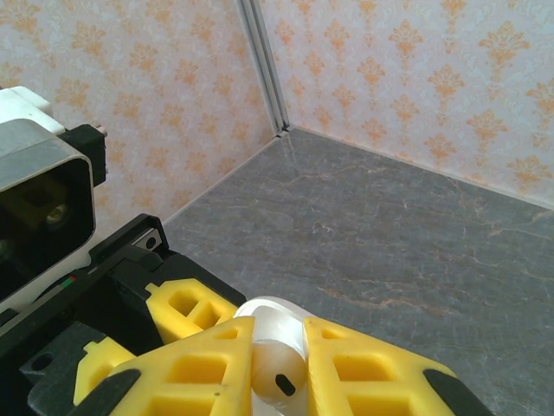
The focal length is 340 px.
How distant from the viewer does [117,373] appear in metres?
0.063

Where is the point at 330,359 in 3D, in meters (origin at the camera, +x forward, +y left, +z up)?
(0.067, -0.010, -0.031)

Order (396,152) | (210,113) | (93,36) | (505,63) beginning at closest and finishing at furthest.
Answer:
(505,63)
(93,36)
(396,152)
(210,113)

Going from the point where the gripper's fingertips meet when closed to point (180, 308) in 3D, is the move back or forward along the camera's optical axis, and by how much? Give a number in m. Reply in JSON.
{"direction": "forward", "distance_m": 0.039}

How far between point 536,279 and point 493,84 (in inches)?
10.91

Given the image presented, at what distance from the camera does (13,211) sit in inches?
3.45

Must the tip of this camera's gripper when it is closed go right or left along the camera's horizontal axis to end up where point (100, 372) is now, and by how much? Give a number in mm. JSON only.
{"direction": "left", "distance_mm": 57}

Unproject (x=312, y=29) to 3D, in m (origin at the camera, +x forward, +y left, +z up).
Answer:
(0.666, -0.064, 0.348)

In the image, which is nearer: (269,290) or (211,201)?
(269,290)

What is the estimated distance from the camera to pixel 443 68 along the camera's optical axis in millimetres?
526

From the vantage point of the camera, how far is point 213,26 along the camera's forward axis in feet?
2.330

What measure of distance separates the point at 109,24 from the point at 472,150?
66.2 cm

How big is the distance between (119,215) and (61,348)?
0.672 meters

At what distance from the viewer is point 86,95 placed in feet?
1.964

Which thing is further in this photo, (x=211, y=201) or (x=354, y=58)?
(x=211, y=201)

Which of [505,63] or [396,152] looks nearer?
[505,63]

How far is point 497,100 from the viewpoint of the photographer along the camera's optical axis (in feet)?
1.628

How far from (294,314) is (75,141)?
9.1cm

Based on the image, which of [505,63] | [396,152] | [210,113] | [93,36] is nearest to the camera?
[505,63]

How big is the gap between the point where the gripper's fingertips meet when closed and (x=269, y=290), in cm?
44.3

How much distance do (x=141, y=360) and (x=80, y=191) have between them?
0.061 meters

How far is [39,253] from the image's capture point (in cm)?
10.2

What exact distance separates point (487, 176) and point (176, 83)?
0.623 metres

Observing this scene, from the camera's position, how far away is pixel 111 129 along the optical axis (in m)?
0.649

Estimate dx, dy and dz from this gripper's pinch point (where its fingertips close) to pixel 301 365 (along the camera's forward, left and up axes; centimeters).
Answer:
(0.1, -0.6, -1.0)

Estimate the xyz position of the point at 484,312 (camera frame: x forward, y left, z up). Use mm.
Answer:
(421, -256, -135)

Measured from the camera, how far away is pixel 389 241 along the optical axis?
21.12 inches
